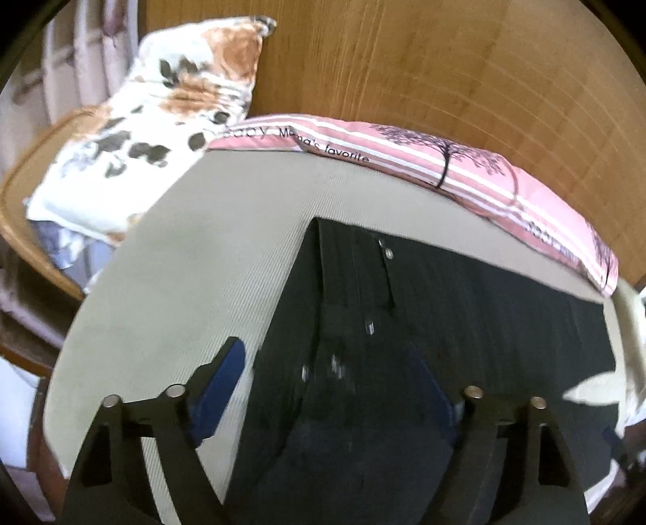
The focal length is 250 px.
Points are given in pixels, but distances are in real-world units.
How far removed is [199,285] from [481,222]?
45.2 cm

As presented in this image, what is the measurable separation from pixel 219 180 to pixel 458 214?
1.296ft

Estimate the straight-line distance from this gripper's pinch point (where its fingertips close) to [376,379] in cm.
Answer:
11.0

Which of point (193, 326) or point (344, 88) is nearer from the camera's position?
point (193, 326)

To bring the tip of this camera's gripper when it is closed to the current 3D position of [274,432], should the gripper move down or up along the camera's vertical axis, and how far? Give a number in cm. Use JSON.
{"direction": "down", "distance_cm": 9.6}

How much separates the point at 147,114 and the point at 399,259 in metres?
0.581

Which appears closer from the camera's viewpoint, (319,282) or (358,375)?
(358,375)

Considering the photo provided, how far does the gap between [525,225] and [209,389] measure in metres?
0.512

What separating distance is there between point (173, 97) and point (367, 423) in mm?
675

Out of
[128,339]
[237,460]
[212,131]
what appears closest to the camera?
[237,460]

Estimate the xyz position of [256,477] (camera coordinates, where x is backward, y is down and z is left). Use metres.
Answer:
(-0.147, 0.168, 0.056)

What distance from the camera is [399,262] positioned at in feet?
0.950

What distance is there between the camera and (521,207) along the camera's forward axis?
33.2 cm

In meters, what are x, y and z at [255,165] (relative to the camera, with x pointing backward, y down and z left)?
(-0.373, -0.177, 0.114)

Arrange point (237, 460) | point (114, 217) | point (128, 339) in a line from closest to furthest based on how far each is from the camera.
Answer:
point (237, 460), point (128, 339), point (114, 217)

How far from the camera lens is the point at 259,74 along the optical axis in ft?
1.444

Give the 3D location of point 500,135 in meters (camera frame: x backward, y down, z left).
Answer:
(-0.393, -0.312, -0.397)

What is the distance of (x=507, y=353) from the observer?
24.1 centimetres

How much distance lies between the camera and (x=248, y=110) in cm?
52.2

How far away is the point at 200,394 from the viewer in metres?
0.070

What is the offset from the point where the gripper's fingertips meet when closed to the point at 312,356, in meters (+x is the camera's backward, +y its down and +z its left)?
(-0.082, 0.040, 0.011)

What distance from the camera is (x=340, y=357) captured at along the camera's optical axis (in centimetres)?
21.5

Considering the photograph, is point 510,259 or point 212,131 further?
point 212,131

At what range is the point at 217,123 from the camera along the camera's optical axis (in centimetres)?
42.0

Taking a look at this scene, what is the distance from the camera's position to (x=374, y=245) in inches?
11.63

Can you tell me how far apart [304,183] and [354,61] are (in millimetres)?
325

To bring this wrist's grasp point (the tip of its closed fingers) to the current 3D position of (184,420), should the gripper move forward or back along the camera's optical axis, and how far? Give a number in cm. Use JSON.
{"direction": "back", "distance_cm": 7.0}
